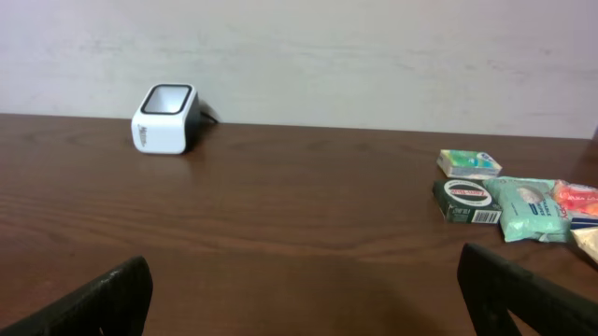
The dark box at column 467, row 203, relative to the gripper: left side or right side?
Right!
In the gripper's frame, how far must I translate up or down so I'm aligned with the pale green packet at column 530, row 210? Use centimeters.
It's 12.0 cm down in the gripper's frame.
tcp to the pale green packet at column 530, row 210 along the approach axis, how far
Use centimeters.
Around 22.6 cm forward.
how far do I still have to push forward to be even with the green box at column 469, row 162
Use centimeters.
34.2 cm along the approach axis.
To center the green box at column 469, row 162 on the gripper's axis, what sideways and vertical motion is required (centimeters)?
Move the gripper 25.6 cm to the right and 11.0 cm down.
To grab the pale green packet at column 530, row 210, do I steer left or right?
Should be right.
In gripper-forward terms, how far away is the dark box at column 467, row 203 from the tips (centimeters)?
Close to 24.7 cm.
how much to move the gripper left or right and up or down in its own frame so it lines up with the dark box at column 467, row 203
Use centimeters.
Aligning the claw with the dark box at column 467, row 203 in the tool frame takes 20.8 cm to the right and 12.3 cm down.
